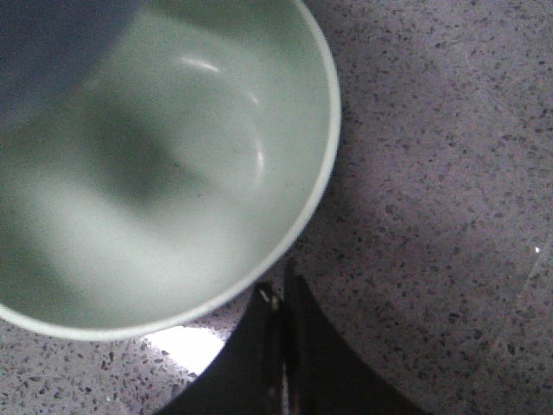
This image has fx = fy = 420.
Out of the spot at pixel (2, 271) and the spot at pixel (377, 147), the one further from the camera is the spot at pixel (377, 147).
The spot at pixel (379, 56) appears at a camera distance of 0.188 m.
The z-distance from the camera to the spot at pixel (499, 83) is 0.179 m.
